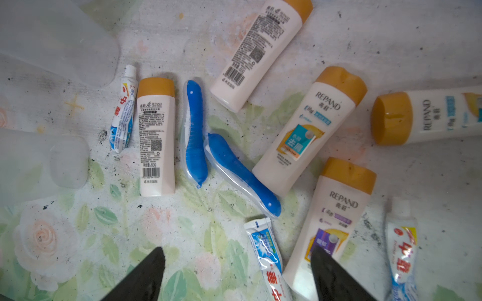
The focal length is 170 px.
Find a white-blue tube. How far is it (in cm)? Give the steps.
Pixel: (268, 258)
Opposite edges: (259, 264), (281, 257)
Size in the image = √((281 − 259)² + (264 − 257)²) = 23 px
Actual size ≈ 2.4 cm
Depth = focal length × actual size ÷ size in the image = 170 × 2.4 ÷ 23 = 17.7 cm
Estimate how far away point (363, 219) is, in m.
0.167
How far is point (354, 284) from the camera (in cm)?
6.7
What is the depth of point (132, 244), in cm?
20.8
